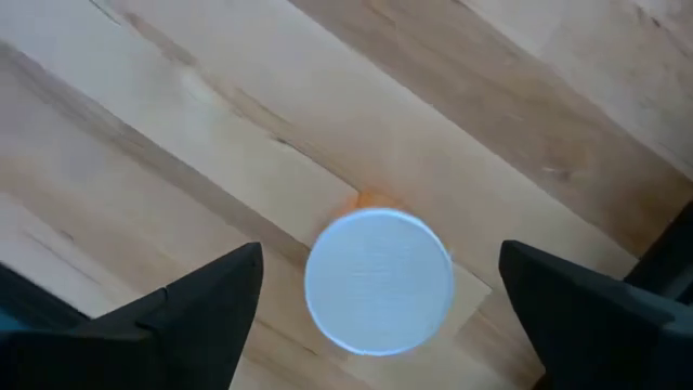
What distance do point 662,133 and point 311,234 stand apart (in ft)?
0.597

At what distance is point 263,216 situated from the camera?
0.577 feet

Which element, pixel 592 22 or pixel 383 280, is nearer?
pixel 383 280

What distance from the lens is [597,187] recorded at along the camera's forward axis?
17.7 centimetres

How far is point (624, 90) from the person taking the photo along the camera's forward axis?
0.168m

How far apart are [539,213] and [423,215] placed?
0.060 meters

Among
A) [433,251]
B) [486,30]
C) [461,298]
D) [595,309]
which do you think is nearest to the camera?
[595,309]

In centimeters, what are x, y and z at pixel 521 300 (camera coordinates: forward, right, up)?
(9.5, 4.6, -2.8)

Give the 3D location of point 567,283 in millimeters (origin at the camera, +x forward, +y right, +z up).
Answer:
(77, 48, -19)

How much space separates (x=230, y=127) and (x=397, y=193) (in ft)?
0.287

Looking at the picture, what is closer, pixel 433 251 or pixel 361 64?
pixel 433 251

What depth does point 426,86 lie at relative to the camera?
0.546ft

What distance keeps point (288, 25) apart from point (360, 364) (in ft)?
0.579

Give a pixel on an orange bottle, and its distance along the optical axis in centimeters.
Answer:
(378, 281), 11.3 centimeters

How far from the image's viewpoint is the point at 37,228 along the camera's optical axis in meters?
0.174

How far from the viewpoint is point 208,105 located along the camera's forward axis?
0.166 meters

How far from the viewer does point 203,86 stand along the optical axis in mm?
164

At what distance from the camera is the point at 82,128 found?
0.546 feet
